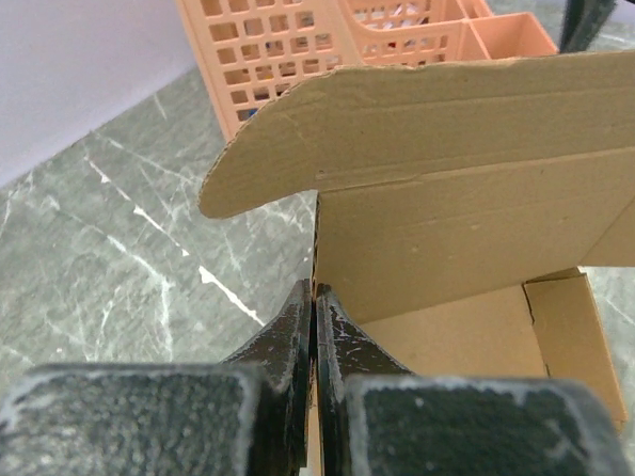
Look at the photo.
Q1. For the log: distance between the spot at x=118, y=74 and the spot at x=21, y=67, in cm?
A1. 10.7

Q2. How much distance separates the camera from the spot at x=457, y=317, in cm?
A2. 27.6

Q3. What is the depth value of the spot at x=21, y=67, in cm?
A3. 45.9

